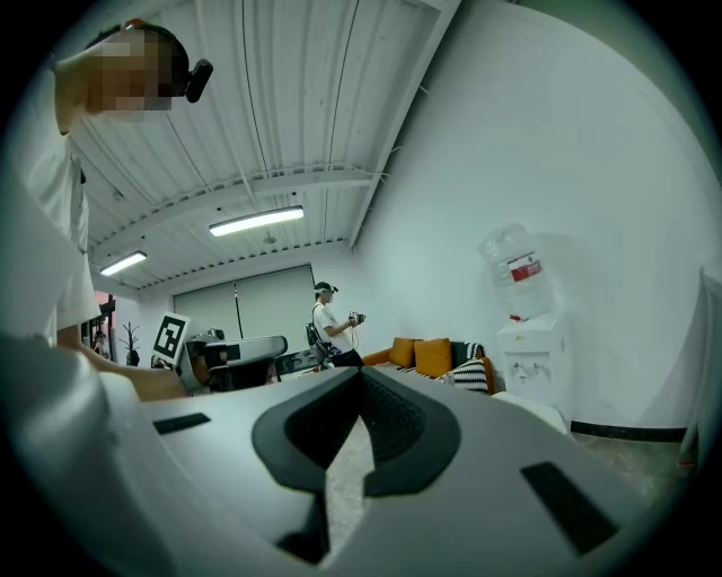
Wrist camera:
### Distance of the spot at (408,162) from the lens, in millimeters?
1542

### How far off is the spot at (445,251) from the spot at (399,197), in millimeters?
905

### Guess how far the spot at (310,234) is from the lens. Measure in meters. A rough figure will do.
3.26

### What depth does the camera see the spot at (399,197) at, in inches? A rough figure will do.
73

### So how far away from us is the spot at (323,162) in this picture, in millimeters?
1759

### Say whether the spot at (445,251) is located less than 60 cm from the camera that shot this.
nope

